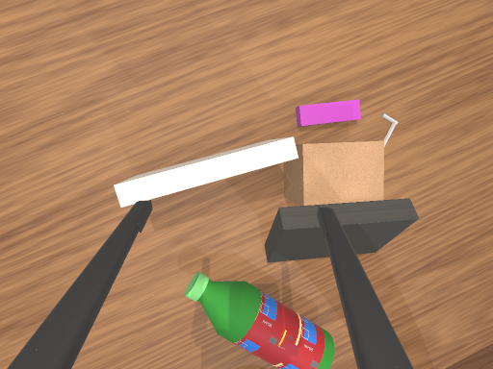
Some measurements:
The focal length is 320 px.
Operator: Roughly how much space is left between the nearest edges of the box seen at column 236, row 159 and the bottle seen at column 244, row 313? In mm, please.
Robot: 105 millimeters
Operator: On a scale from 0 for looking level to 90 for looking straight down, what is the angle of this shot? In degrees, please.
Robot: 79 deg
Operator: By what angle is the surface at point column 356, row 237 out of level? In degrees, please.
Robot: 52 deg
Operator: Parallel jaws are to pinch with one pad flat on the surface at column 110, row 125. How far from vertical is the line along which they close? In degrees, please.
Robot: 0 deg
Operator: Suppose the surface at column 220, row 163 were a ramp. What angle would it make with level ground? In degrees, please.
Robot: 0 deg
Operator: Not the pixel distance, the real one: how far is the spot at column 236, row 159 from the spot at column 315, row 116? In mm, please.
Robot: 150 millimeters
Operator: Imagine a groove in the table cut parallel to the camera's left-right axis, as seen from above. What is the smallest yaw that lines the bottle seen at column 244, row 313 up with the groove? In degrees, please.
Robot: 35 deg
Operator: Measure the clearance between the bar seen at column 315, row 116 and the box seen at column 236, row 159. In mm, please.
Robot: 41 millimeters
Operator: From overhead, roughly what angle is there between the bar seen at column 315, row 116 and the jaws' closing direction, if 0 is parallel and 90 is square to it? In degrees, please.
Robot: 9 deg
